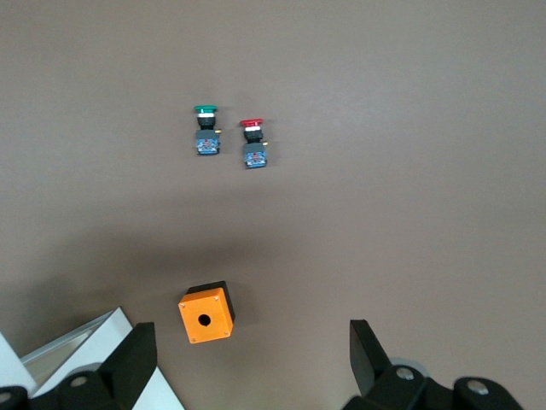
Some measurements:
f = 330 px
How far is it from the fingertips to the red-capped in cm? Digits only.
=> 41.6
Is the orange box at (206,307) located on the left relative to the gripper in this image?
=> yes
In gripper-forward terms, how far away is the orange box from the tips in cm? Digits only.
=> 37.9
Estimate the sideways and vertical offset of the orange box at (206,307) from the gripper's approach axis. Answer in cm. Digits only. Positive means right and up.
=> -10.2, -15.5
